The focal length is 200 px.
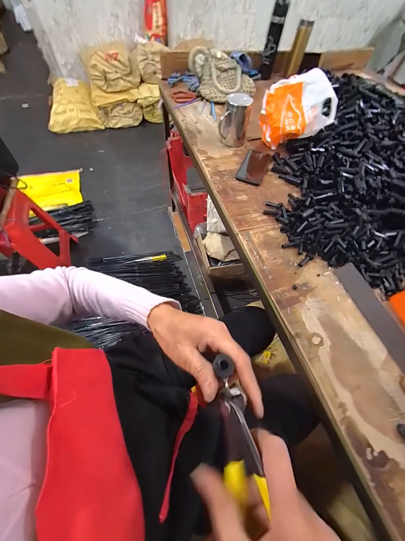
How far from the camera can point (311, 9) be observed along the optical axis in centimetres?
172.6

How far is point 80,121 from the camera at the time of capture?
181.1 centimetres

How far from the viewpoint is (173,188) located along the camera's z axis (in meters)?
1.332

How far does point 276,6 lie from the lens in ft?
2.494

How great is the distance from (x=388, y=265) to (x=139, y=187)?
1604mm

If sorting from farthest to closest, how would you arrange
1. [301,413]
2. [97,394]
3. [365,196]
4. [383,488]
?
[365,196]
[301,413]
[383,488]
[97,394]

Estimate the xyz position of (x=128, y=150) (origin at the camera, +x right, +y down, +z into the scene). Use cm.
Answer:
(-67.7, -109.8, 185.4)

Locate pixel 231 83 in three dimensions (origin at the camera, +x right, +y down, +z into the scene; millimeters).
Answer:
(112, -728, 787)

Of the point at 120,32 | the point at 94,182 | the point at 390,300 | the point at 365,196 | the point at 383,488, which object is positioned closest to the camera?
the point at 383,488

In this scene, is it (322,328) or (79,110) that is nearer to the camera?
(322,328)

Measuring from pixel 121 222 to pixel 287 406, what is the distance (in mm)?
1356

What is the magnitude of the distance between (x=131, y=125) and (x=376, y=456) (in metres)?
2.437

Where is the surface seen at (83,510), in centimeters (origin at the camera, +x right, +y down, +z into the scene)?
(-9.4, 18.8, 15.8)

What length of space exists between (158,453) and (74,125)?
2.357 m

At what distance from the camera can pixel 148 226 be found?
140.3 centimetres

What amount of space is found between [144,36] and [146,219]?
5.882 ft

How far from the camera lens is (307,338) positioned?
0.378 meters

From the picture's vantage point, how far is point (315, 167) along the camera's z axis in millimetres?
587

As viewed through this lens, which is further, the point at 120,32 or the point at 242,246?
the point at 120,32

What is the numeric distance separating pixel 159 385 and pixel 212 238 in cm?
76.8

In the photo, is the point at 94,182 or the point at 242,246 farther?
the point at 94,182

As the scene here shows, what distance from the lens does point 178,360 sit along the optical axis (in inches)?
8.52

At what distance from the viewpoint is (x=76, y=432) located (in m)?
0.186
